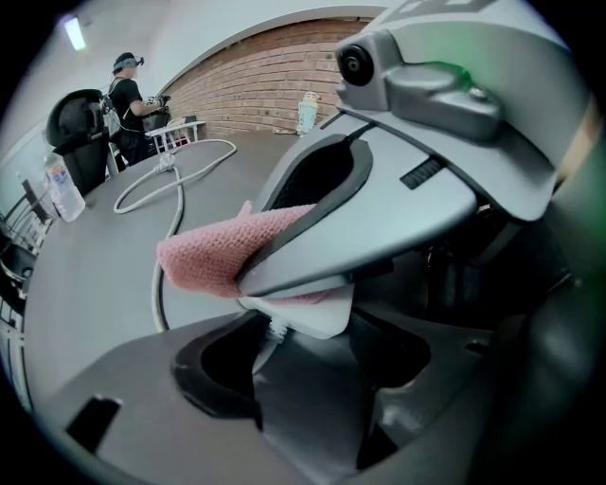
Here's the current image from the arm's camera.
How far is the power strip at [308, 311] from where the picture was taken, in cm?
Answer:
Somewhere near 9.5cm.
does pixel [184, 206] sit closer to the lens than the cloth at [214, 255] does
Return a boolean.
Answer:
False
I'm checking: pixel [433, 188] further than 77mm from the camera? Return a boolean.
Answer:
False
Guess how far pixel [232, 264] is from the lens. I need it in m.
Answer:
About 0.074m from the camera.
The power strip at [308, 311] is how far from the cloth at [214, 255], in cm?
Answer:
It's about 7.1cm.
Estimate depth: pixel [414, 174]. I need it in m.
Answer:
About 0.042m.
